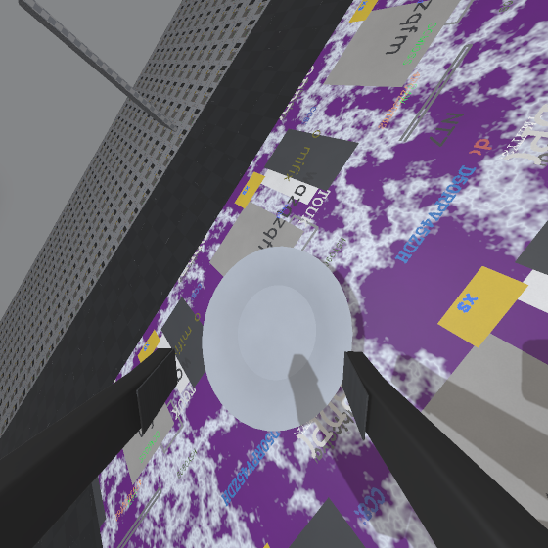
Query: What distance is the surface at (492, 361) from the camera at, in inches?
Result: It's 5.1 in away.
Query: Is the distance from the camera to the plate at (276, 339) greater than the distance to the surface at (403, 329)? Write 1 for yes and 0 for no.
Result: 1
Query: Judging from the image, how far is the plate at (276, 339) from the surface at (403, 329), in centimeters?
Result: About 9.8 cm apart.
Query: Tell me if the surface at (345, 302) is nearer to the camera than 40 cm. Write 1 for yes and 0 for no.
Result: 1
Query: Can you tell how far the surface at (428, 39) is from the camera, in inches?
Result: It's 8.0 in away.
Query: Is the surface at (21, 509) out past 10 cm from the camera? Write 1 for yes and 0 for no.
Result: 0
